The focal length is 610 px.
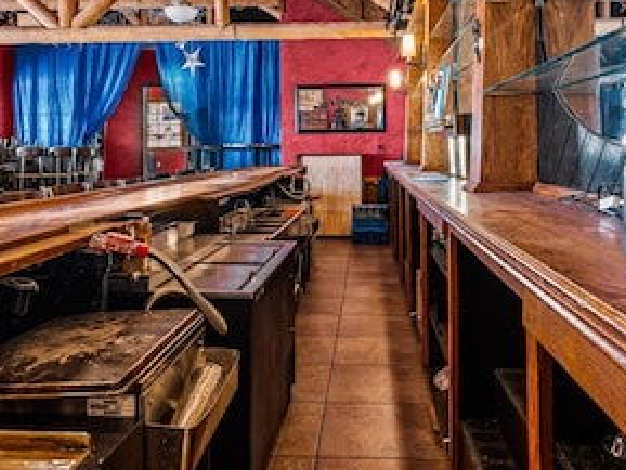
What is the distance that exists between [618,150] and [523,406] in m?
1.04

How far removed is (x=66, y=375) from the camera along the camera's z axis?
126 centimetres

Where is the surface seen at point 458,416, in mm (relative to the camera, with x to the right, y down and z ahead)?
(510, 621, 2195)

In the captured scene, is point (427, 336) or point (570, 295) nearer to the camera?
point (570, 295)

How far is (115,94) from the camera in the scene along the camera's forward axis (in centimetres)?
1101

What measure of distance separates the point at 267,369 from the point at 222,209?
6.44 ft

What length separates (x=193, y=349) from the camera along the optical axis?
1693mm

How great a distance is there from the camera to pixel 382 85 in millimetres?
9320

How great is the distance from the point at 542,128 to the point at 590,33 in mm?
445

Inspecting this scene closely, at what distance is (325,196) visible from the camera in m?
8.74

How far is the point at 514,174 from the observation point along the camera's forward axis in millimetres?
2570

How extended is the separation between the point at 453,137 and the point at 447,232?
179cm

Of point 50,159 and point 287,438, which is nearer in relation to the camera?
point 287,438

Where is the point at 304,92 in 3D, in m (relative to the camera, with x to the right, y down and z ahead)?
(-0.12, -2.30, 9.54)

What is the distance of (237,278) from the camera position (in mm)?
2264

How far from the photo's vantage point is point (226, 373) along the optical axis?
1747 mm

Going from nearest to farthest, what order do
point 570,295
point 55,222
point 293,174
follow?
point 570,295, point 55,222, point 293,174

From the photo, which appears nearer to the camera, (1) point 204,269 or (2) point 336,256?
(1) point 204,269

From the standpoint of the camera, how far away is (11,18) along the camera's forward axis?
1105 cm

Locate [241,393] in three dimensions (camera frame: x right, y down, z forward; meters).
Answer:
(-0.23, 0.51, 2.08)

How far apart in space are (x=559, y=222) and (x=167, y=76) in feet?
32.2

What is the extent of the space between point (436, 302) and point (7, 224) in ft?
7.76

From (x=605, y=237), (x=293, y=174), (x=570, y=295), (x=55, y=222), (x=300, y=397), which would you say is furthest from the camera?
(x=293, y=174)
